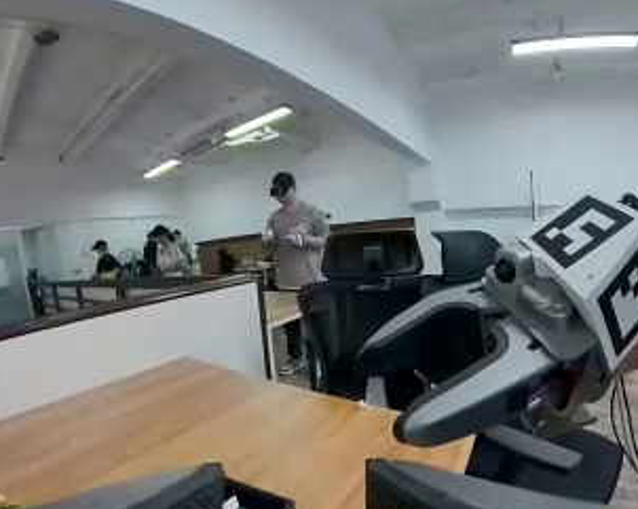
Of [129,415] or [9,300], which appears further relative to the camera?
[9,300]

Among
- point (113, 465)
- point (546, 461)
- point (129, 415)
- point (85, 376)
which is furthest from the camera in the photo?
point (85, 376)

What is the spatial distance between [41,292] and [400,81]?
20.930 ft

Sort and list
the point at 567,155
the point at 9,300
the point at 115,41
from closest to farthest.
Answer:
the point at 115,41 < the point at 567,155 < the point at 9,300

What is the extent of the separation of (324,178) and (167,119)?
2.872 m

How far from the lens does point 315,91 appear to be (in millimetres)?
2192

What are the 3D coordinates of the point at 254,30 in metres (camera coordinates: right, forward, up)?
(-0.343, 1.653, 1.296)

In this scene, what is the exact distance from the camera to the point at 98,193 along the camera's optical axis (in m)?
5.517

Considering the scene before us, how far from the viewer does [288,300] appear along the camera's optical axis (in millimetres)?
2340

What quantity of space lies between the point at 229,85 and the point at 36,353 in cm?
452.4

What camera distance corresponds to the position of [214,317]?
128.5 cm

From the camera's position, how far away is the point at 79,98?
12.323ft

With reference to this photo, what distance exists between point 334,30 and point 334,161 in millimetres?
2898

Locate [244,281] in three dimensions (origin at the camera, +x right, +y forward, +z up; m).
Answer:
(-0.347, 1.442, -0.124)

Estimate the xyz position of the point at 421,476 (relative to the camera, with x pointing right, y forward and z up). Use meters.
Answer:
(0.035, 0.087, -0.071)

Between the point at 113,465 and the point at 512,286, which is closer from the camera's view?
the point at 512,286

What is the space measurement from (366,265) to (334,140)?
183.58 inches

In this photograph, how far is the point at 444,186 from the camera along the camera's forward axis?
14.297 ft

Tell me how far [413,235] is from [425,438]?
0.939 m

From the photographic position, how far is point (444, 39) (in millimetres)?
3341

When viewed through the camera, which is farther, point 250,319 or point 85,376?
point 250,319

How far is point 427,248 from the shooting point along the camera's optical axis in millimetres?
4489

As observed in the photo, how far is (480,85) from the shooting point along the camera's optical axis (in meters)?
3.954
